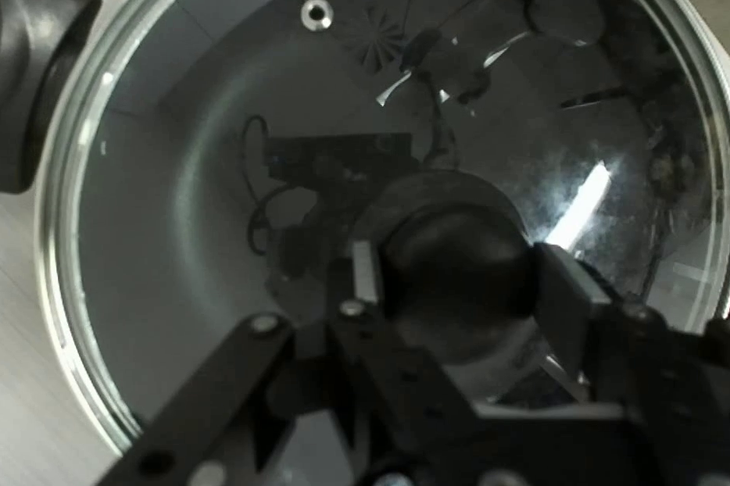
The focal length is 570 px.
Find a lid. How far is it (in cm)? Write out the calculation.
Position in the image: (509, 100)
Edges: (42, 215), (717, 76)
Size in the image = √((717 − 42)² + (215 − 76)²) = 689 px
Physical size ≈ 24.2 cm
Distance from the camera = focal length × physical size / size in the image = 570 × 24.2 / 689 = 20.0 cm
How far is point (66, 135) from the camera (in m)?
0.19
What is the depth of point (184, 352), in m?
0.21
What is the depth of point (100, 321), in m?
0.20
